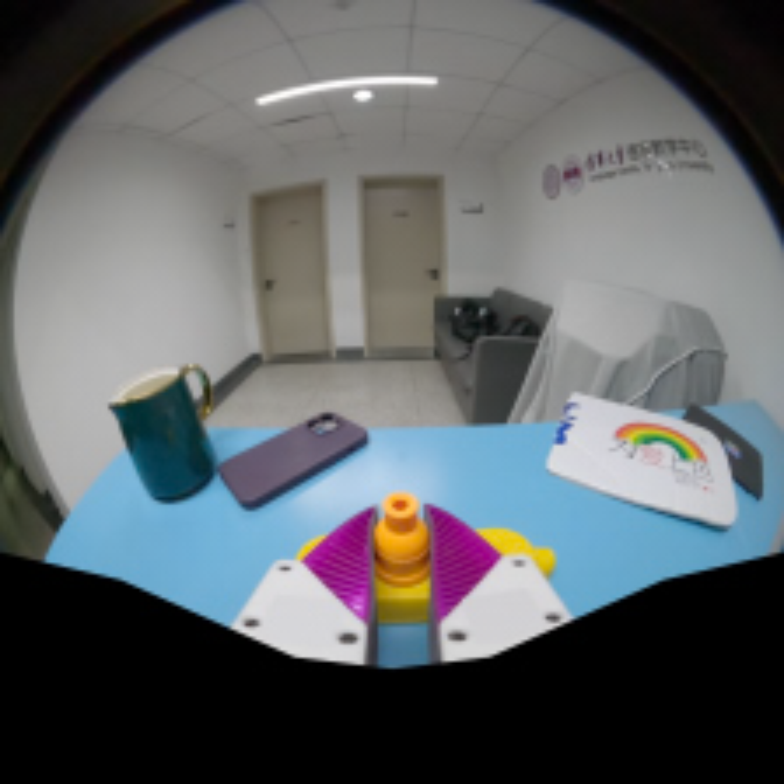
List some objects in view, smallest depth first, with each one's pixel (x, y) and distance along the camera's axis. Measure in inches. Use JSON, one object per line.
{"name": "yellow plastic toy", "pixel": [400, 537], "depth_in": 5.4}
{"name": "green ceramic pitcher", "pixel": [162, 428], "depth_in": 8.5}
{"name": "purple smartphone", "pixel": [260, 474], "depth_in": 10.8}
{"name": "gray sofa", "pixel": [488, 379], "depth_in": 62.1}
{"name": "black bag", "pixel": [519, 327], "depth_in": 77.9}
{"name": "black bag", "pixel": [470, 323], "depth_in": 99.3}
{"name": "beige door", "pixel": [400, 218], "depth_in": 118.9}
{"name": "beige door", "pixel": [292, 299], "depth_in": 132.1}

